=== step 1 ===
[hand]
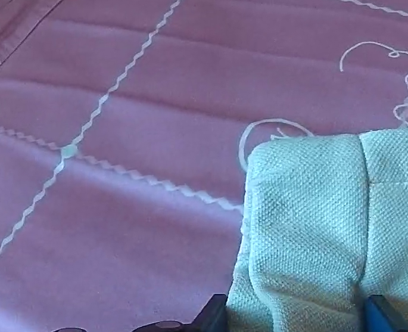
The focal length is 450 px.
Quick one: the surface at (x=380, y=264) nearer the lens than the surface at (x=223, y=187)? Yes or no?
Yes
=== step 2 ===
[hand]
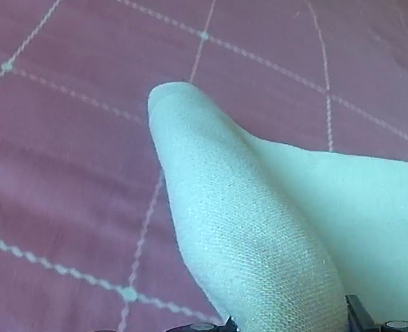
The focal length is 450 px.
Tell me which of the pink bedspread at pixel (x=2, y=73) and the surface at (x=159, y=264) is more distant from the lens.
The pink bedspread at pixel (x=2, y=73)
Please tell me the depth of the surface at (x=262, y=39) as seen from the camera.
504 mm
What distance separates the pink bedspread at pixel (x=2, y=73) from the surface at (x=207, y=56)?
204 mm
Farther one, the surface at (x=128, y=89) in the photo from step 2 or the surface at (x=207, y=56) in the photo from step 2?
The surface at (x=207, y=56) in the photo from step 2
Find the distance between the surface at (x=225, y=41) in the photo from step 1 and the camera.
245 mm
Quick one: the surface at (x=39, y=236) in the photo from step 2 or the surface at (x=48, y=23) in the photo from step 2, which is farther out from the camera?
The surface at (x=48, y=23) in the photo from step 2
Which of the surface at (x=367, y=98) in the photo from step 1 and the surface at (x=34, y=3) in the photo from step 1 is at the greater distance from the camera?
The surface at (x=34, y=3) in the photo from step 1
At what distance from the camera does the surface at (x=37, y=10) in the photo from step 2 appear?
385 mm
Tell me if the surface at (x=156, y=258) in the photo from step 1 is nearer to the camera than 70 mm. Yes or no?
No
